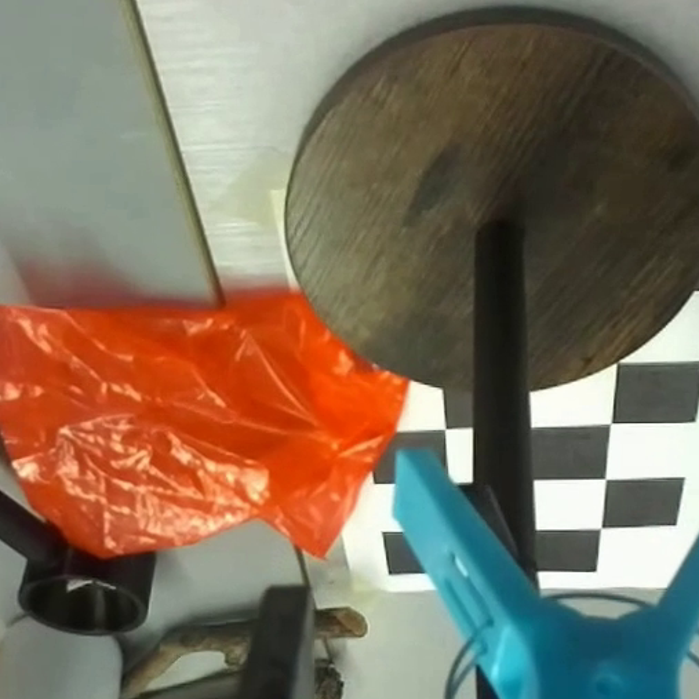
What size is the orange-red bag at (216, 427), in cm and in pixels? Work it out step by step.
Actual size ≈ 18.6 cm
Opposite edges: (3, 438), (397, 419)
Apparent size = √((397 − 3)² + (438 − 419)²) = 394 px
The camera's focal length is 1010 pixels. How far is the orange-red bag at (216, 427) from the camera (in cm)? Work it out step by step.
Distance = focal length × actual size ÷ apparent size = 1010 × 18.6 ÷ 394 = 47.7 cm
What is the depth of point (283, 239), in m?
0.41
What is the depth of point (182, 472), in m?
0.49
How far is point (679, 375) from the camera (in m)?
0.47
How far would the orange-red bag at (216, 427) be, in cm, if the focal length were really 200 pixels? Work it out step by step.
Distance = focal length × actual size ÷ apparent size = 200 × 18.6 ÷ 394 = 9.4 cm
